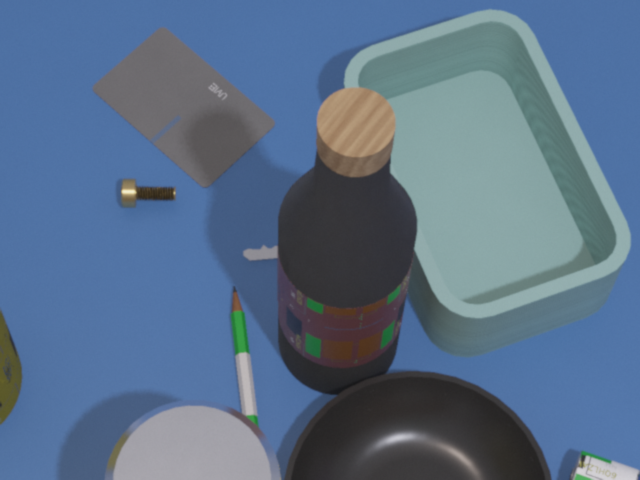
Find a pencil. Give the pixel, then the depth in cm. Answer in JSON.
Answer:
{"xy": [243, 360], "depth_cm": 86.6}

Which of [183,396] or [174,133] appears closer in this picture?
[183,396]

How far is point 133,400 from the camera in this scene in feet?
2.83

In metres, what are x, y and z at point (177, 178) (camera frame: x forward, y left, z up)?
(0.913, 0.074, 0.032)

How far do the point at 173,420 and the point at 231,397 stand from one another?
0.12m

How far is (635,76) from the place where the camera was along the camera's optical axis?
94.3cm

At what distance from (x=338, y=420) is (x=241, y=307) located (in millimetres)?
81

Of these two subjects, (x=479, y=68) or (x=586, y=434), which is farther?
(x=479, y=68)

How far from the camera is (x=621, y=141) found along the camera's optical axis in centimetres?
92.7

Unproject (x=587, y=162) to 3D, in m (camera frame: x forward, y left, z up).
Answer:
(0.862, -0.131, 0.038)

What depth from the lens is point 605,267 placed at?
83.9cm

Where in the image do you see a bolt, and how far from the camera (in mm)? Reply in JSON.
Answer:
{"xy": [143, 193], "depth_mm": 898}

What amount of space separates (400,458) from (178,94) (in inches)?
9.08

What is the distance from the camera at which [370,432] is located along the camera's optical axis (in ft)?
2.79

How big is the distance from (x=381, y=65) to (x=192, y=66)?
0.358 ft

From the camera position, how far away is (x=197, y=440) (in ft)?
2.43

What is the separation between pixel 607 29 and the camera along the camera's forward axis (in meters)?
0.95

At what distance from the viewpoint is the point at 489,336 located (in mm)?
854
